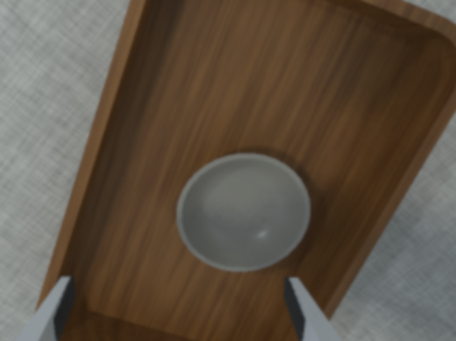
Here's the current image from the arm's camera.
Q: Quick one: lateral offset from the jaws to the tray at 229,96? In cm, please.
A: right by 2.9 cm
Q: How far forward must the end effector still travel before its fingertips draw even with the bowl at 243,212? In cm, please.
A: 9.2 cm
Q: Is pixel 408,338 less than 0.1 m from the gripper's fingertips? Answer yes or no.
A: no
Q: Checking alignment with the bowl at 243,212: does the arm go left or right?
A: right
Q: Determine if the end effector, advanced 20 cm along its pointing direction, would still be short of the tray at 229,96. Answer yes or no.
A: no
